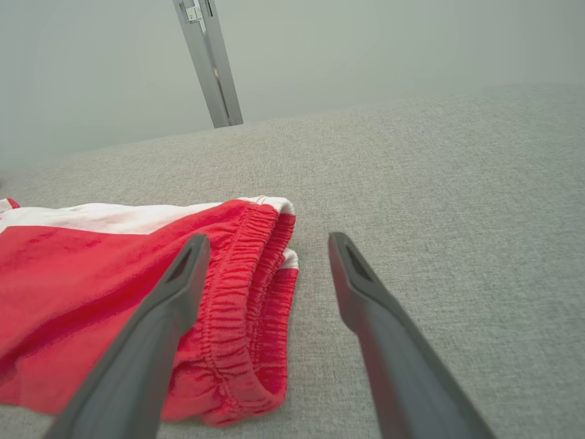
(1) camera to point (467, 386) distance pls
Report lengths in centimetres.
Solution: About 14.1 cm.
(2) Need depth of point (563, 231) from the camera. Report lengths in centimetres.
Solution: About 19.5 cm.
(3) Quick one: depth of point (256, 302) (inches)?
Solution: About 5.9 in.
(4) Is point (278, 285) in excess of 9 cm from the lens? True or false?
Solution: True.
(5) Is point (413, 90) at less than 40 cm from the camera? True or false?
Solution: False.
